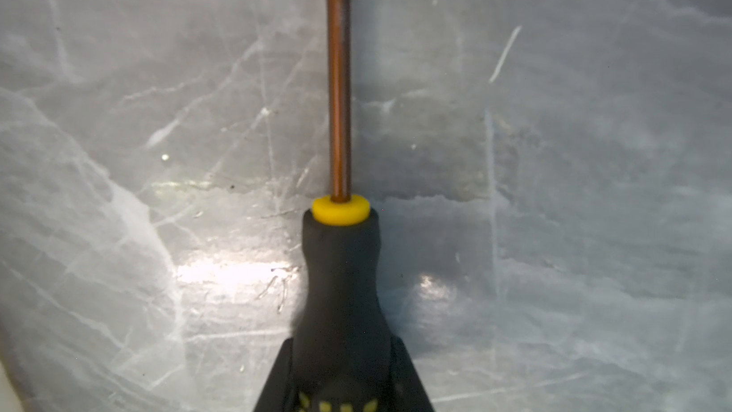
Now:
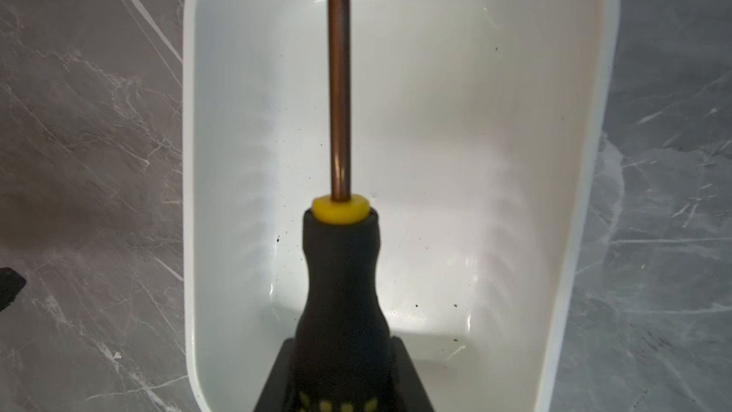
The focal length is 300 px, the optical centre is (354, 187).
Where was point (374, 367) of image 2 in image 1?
on the gripper
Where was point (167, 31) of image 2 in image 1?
out of view
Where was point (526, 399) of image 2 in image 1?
out of view
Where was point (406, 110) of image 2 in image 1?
out of view
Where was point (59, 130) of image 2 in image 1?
out of view
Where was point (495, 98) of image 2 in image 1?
out of view
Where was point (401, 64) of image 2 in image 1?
out of view
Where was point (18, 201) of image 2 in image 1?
out of view
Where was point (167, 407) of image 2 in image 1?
out of view
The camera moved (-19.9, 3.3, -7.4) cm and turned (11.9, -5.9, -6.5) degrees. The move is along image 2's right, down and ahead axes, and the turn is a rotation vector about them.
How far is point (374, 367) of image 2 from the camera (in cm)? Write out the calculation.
In image 1: it moves with the camera, so can't triangulate
Depth by eye ≈ 6.6 cm
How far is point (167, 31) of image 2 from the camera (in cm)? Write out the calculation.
In image 1: out of view, so can't triangulate
Depth by eye ≈ 20.7 cm
